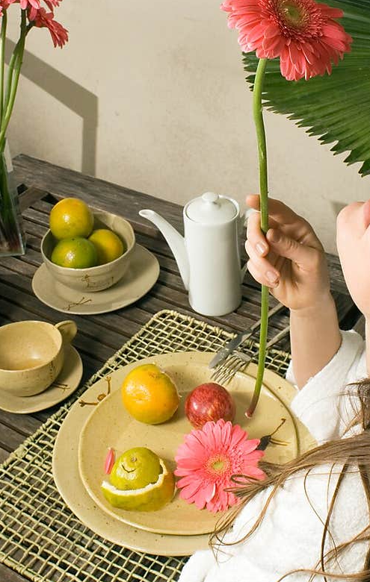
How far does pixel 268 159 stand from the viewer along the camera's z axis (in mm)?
2007

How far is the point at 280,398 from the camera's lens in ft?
3.80

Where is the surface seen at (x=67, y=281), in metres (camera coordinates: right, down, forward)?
(-0.21, -0.02, 1.39)

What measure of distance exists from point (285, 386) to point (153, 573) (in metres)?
0.35

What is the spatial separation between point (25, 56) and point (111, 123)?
340 mm

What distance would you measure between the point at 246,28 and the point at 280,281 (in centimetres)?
50

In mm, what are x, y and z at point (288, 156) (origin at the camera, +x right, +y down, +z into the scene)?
(260, -340, 1960)

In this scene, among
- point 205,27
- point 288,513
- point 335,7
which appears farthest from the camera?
point 205,27

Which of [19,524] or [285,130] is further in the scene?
[285,130]

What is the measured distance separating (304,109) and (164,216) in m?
0.50

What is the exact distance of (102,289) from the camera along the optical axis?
1.41 meters

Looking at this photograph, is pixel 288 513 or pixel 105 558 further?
pixel 105 558

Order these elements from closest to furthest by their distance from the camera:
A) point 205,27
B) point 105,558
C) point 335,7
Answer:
1. point 105,558
2. point 335,7
3. point 205,27

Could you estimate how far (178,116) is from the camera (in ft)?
6.81

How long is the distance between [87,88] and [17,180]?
1.90 ft

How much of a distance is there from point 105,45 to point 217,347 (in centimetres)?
113

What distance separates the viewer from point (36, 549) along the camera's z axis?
3.29 feet

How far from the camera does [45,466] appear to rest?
3.61 ft

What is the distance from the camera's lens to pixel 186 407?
1139 millimetres

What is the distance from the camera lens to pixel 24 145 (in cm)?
250

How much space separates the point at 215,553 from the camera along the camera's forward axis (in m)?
0.85

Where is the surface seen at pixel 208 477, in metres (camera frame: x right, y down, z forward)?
(0.03, 0.24, 1.01)

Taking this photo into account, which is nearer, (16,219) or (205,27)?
(16,219)
